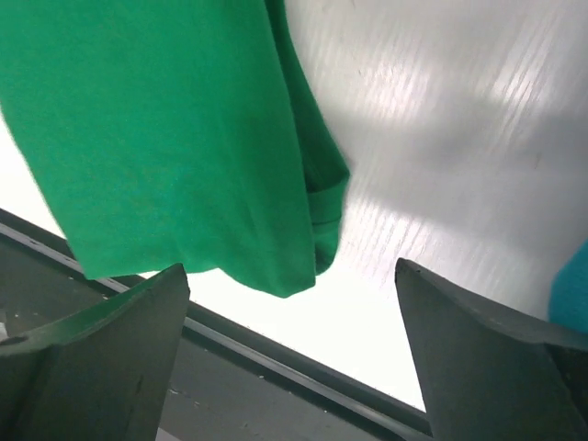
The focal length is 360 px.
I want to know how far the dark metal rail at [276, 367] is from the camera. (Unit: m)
0.269 m.
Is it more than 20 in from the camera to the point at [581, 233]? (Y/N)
N.
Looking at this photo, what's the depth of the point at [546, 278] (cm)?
18.6 cm.
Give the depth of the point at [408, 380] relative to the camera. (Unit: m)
0.235 m.
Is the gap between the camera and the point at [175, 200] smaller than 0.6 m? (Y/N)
Y.
